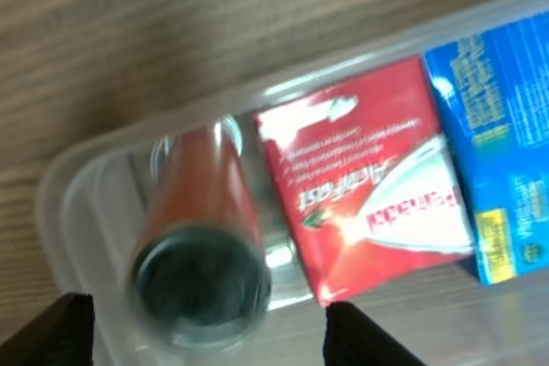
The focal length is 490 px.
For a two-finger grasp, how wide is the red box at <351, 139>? about 7.0 cm
